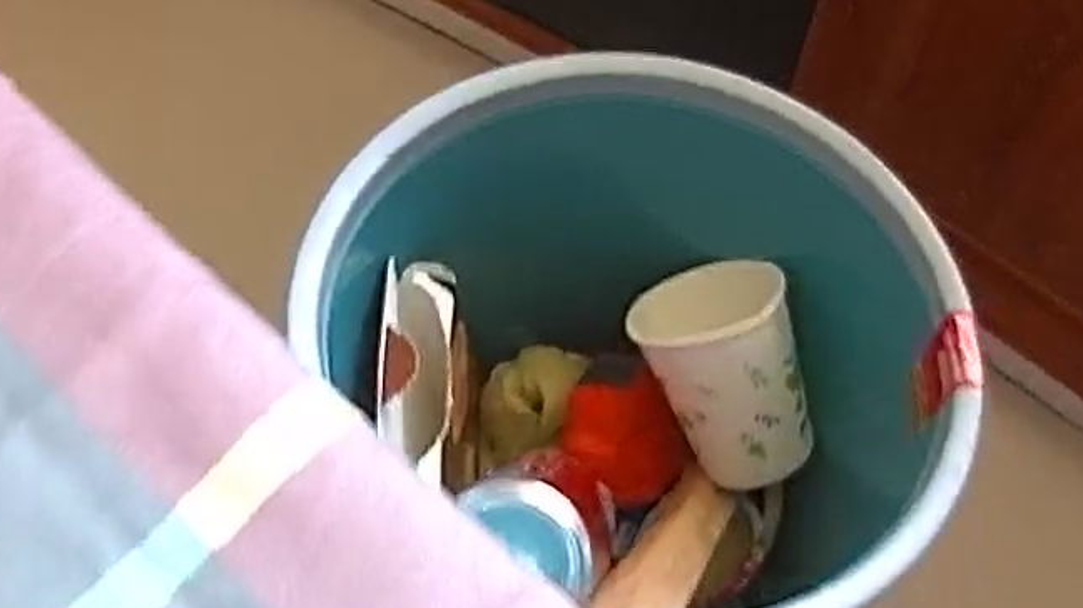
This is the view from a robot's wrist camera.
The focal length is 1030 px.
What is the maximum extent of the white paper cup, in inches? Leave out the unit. 3.8
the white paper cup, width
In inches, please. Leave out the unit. 2.2
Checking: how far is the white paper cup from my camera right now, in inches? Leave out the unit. 15.5
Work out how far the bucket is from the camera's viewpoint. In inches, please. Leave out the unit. 16.5
